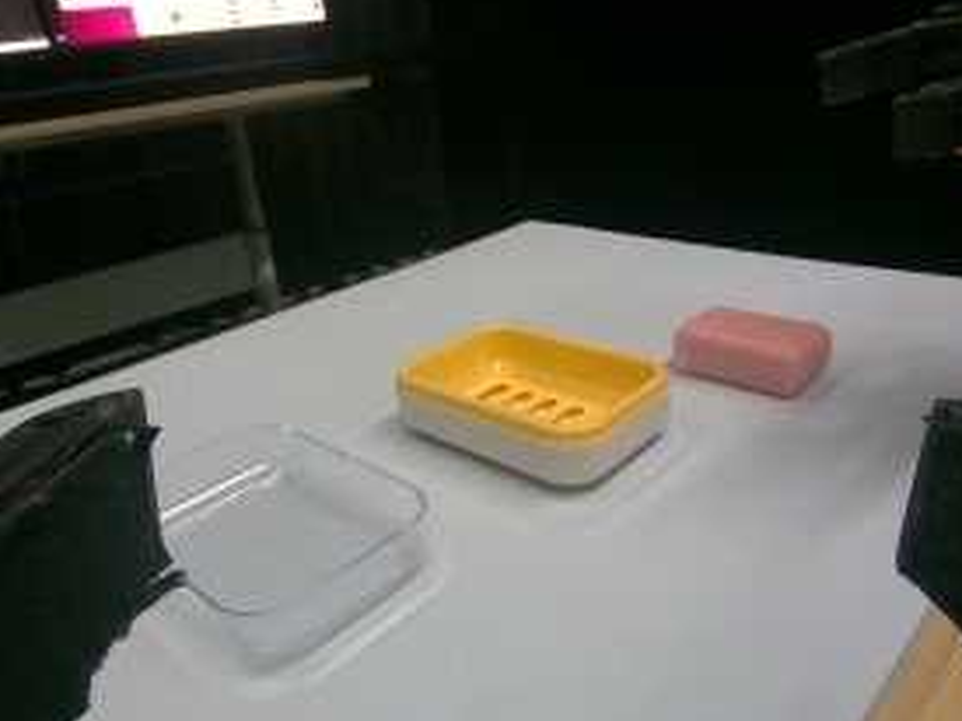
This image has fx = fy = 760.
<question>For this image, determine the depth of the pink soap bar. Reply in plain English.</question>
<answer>Looking through the camera, the pink soap bar is about 16.7 in away.</answer>
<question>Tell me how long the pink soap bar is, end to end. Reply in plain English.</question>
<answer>In the real world, the longest dimension of the pink soap bar is about 3.2 in.</answer>
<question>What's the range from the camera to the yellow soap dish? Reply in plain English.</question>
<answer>The distance from the camera to the yellow soap dish is 16.7 in.</answer>
